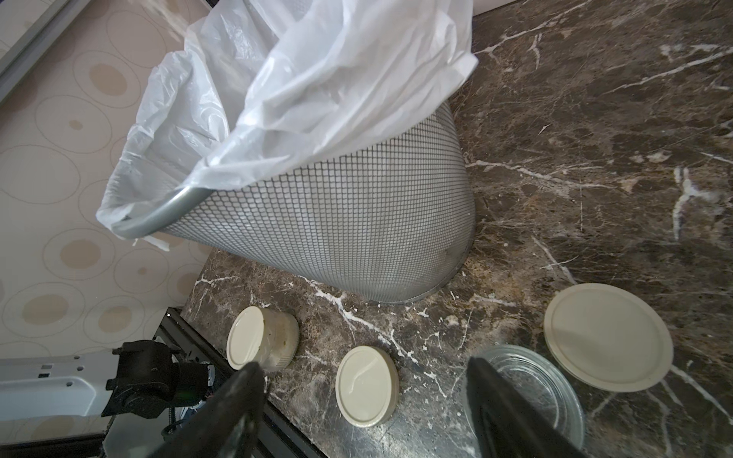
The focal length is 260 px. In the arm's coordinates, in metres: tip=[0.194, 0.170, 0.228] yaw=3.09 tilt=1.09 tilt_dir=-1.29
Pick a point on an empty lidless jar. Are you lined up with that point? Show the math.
Empty lidless jar: pixel (531, 388)
Going straight down, the gripper lands at: (485, 384)
Error right in the picture ≈ 0.040 m
Error up in the picture ≈ -0.003 m
Picture right, in the arm's axes = (cos(yaw), sin(yaw)) = (cos(3.09), sin(3.09)) = (-0.999, 0.052)
Picture up, in the arm's axes = (-sin(yaw), cos(yaw)) = (-0.052, -0.999)
Move = error right × picture right + error up × picture up = 0.040 × (-0.999, 0.052) + (-0.003) × (-0.052, -0.999) = (-0.040, 0.005) m
Goal = tip + move = (0.194, 0.170) + (-0.040, 0.005) = (0.154, 0.175) m
Distance to move = √((-0.040)² + 0.005²) = 0.040 m
Lined up (within 0.02 m)? 0.040 ≥ 0.02, so no
